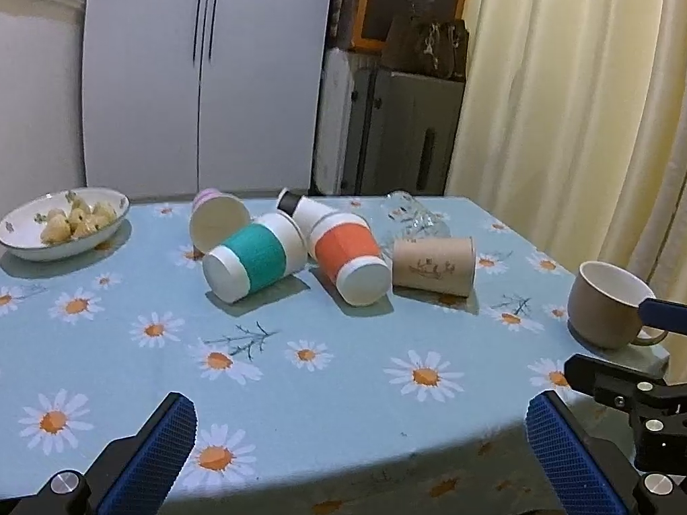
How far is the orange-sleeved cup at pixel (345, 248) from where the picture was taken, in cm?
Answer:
42 cm or so.
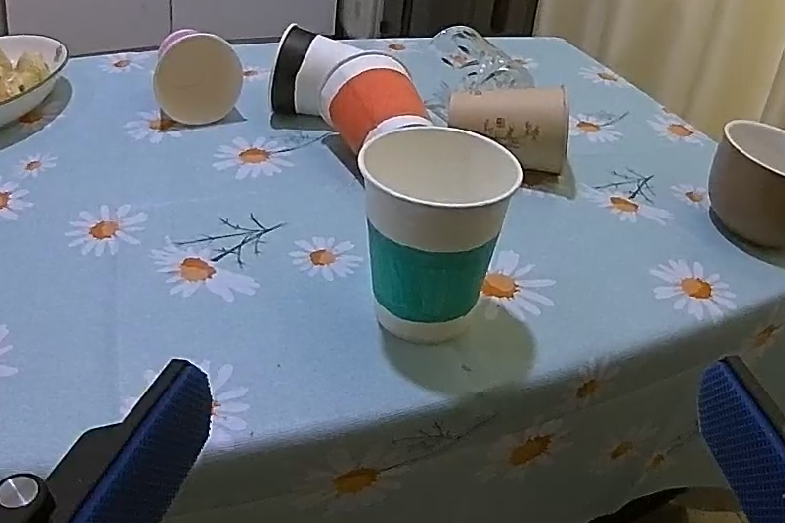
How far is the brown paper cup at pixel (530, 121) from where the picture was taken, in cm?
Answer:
44 cm or so.
